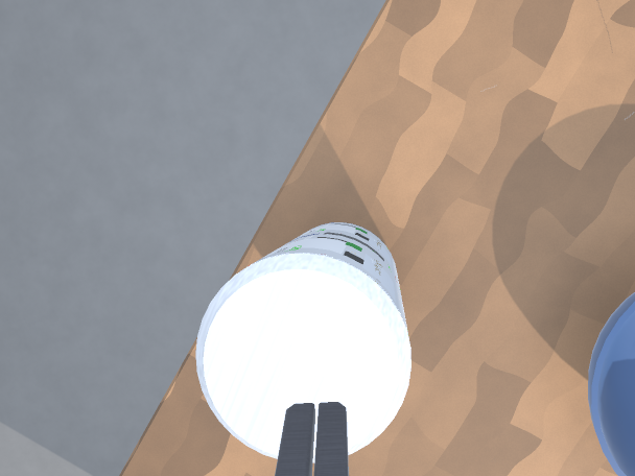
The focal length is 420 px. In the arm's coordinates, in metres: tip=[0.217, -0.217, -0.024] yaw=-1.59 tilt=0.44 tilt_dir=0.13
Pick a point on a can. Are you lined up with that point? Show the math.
Can: at (308, 338)
Going straight down, the gripper lands at: (328, 370)
Error right in the picture ≈ -0.005 m
Error up in the picture ≈ 0.010 m
Picture right, in the arm's axes = (cos(yaw), sin(yaw)) = (cos(-1.59), sin(-1.59)) = (-0.019, -1.000)
Picture up, in the arm's axes = (-sin(yaw), cos(yaw)) = (1.000, -0.019)
Move = error right * picture right + error up * picture up = -0.005 * (-0.019, -1.000) + 0.010 * (1.000, -0.019) = (0.010, 0.005) m
Goal = tip + move = (0.217, -0.217) + (0.010, 0.005) = (0.227, -0.212) m
Distance to move = sqrt(0.010^2 + 0.005^2) = 0.011 m
Lined up (within 0.02 m)? 0.011 < 0.02, so yes
